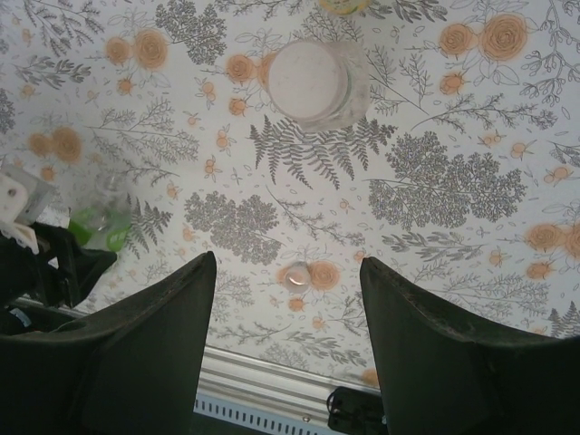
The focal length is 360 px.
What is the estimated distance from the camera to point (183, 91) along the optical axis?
0.40 meters

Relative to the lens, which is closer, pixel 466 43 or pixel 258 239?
pixel 466 43

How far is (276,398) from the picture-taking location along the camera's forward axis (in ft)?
1.68

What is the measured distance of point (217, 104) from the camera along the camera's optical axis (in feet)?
1.31

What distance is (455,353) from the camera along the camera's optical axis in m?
0.06

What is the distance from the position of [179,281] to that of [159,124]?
0.36 metres

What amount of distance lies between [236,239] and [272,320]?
4.73 inches

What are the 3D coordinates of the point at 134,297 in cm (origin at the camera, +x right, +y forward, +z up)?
(-4.2, 9.6, -2.2)

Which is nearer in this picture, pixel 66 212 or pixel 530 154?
pixel 530 154

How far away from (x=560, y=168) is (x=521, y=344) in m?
0.39

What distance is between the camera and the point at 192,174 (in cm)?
43.1

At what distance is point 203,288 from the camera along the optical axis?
127 mm

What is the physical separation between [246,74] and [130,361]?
36.1 cm

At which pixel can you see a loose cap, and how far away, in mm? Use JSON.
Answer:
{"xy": [296, 275], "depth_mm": 435}

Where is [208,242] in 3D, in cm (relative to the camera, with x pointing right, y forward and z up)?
(-10.6, 45.6, -3.4)

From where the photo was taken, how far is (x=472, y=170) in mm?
365

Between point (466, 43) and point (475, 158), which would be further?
point (475, 158)

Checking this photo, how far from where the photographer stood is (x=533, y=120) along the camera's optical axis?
0.34 meters
